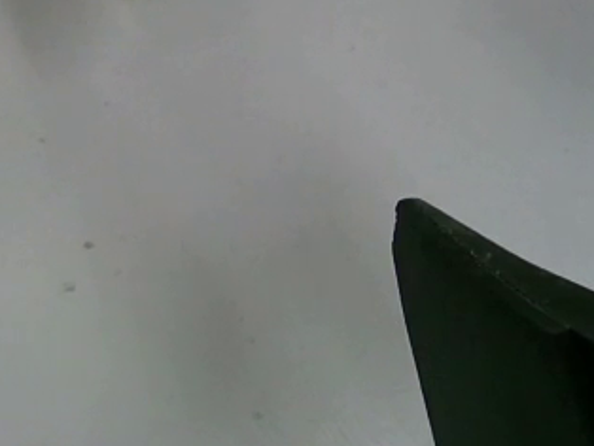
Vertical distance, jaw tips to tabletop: 212 millimetres
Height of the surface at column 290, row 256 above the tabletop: 0 millimetres
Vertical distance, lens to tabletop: 343 millimetres
